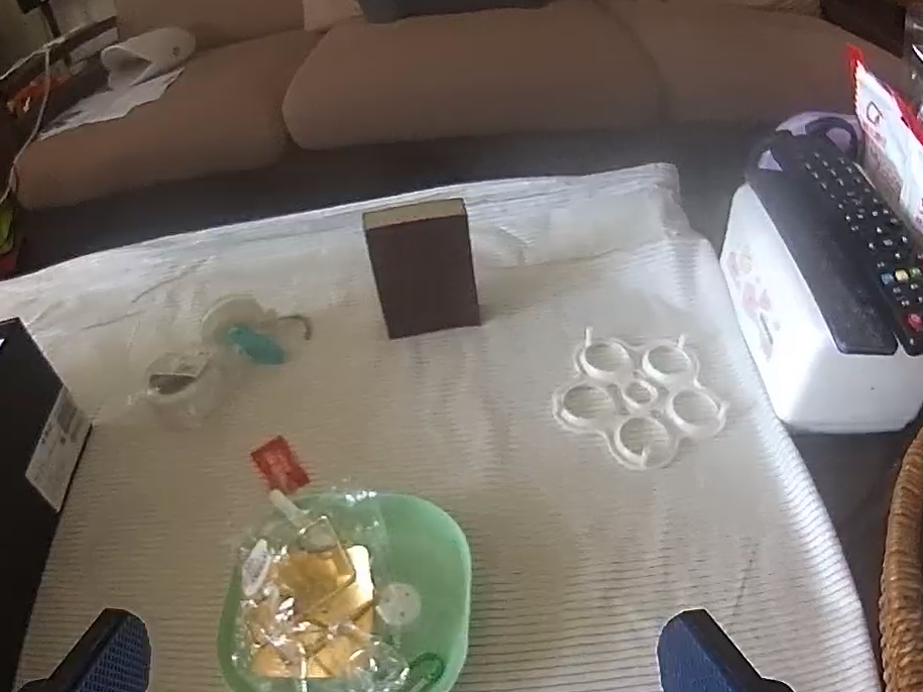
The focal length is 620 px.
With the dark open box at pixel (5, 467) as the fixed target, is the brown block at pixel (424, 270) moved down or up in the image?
Down.
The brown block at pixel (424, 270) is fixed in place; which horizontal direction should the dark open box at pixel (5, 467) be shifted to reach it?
Right.
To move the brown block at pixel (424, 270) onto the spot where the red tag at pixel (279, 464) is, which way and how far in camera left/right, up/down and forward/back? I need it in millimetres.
Left 97 millimetres / down 134 millimetres / back 16 millimetres.
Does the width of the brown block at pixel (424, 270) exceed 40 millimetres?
Yep.
